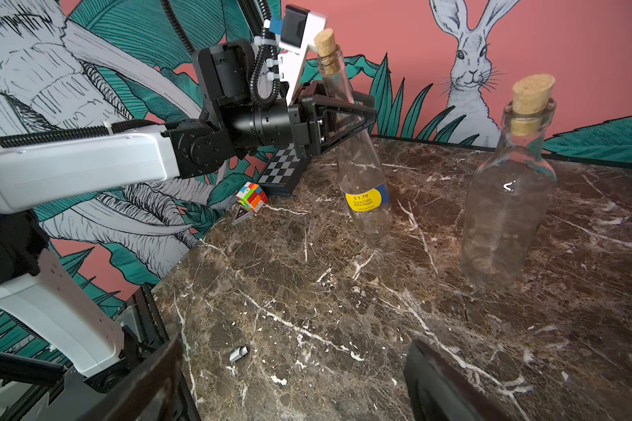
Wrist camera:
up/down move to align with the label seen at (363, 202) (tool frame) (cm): down: 5.8
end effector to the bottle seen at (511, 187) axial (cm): 14.0
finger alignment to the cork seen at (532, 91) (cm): right: 17.2, up: 8.7
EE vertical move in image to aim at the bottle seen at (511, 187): up
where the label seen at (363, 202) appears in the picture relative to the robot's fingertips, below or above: above
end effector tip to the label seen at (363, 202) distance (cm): 30.3
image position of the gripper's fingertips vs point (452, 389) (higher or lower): higher
